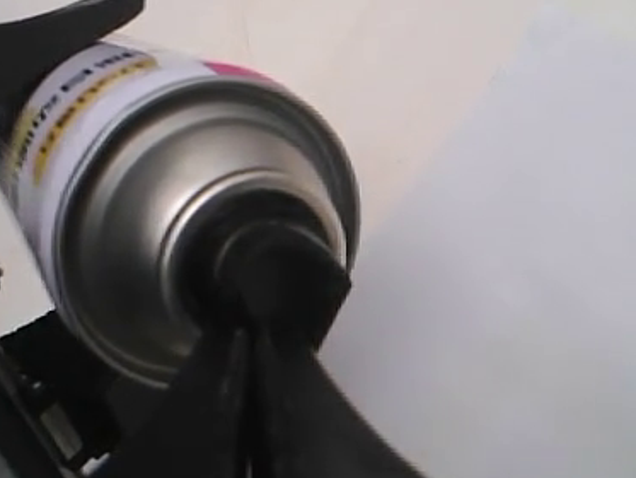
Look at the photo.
The paper at column 560, row 330 lies to the gripper's right.
Seen from the camera, the paper at column 560, row 330 lies at a depth of 268 mm.
Compared with the jaws, the can at column 135, row 142 is off to the left.
Along the gripper's pointing direction, the can at column 135, row 142 lies ahead of the fingertips by 42 mm.
